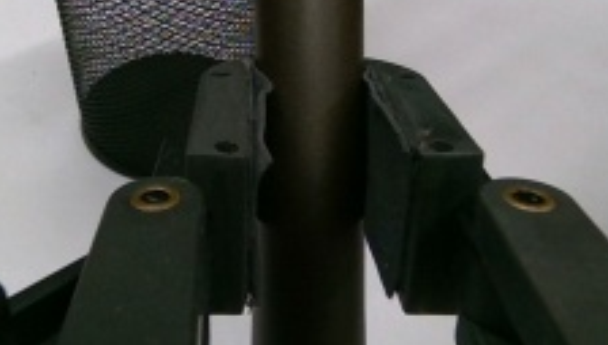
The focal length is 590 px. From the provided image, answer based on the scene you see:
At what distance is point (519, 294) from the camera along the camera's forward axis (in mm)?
65

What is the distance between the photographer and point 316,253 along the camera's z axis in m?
0.09

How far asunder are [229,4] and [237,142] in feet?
0.41

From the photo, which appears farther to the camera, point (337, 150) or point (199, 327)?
point (337, 150)

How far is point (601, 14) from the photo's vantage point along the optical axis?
36.4 cm

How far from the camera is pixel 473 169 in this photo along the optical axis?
79 millimetres

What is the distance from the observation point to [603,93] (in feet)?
1.02

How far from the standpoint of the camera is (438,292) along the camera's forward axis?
8.6 centimetres

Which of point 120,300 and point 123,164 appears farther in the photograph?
point 123,164

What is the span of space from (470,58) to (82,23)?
8.26 inches

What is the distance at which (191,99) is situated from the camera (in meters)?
0.22

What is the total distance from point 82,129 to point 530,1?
279mm

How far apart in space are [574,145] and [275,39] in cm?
23.3

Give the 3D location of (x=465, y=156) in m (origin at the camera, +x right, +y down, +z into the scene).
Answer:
(0.021, -0.002, 0.078)

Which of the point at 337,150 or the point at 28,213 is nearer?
the point at 337,150

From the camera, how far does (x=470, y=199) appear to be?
8.0cm

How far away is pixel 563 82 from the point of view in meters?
0.32

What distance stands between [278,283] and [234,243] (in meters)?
0.02

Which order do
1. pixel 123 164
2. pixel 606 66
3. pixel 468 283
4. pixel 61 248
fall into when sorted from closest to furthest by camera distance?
pixel 468 283, pixel 61 248, pixel 123 164, pixel 606 66

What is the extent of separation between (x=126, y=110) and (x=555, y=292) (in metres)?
0.19

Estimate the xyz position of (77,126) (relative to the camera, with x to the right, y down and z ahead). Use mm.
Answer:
(-104, -21, 263)

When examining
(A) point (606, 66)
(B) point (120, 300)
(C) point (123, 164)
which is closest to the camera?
(B) point (120, 300)

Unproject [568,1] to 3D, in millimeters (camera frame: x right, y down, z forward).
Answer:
(166, -108, 371)
